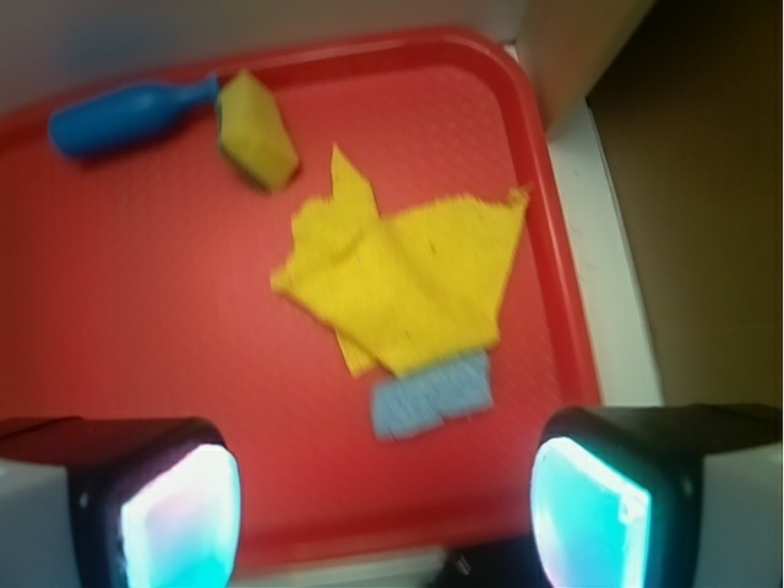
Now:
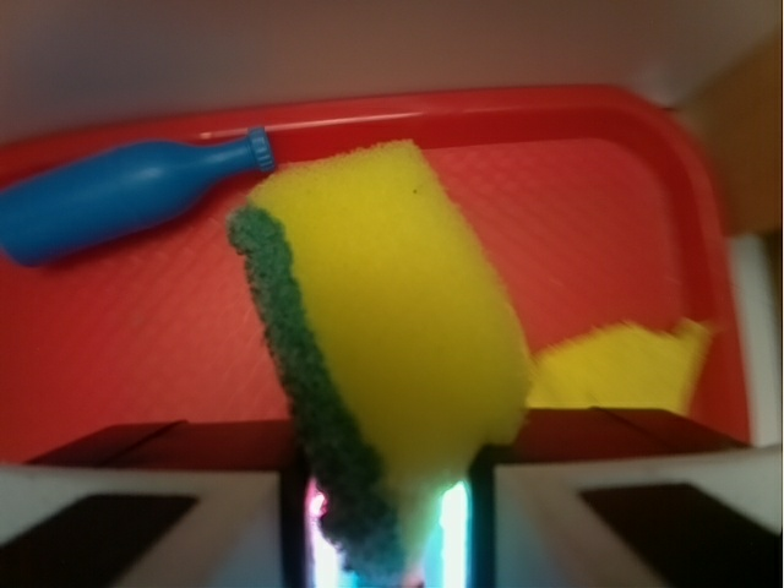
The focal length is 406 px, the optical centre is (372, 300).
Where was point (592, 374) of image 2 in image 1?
[433, 228]
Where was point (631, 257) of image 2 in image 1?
[468, 149]
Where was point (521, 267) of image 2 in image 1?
[384, 157]
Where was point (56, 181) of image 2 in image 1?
[91, 111]
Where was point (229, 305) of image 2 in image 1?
[193, 188]
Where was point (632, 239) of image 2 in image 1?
[470, 136]
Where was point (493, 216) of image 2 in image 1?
[365, 125]
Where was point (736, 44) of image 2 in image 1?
out of view
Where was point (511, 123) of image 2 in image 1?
[376, 61]
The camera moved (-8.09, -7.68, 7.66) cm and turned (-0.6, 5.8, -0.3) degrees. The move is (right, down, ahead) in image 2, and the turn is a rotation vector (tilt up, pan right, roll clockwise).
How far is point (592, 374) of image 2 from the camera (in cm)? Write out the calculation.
Match in image 1: (433, 228)
Lens distortion: small
Without the rotation = (433, 228) rotated by (0.6, -5.8, 0.3) degrees = (392, 225)
Disparity in x = 392 - 592 = -200 px
Pixels from centre = 392 - 372 = 20 px
Depth = (focal length * move right - pixels from centre * move ahead) / disparity = (406 * (-8.09) - 20 * 7.66) / (-200) = (-3284.54 - 153.2) / (-200) = -3437.74 / (-200) = 17.2 cm
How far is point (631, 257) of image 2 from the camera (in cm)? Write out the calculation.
Match in image 1: (468, 149)
Lens distortion: too large to triangulate
Depth by eye: about 17.5 cm
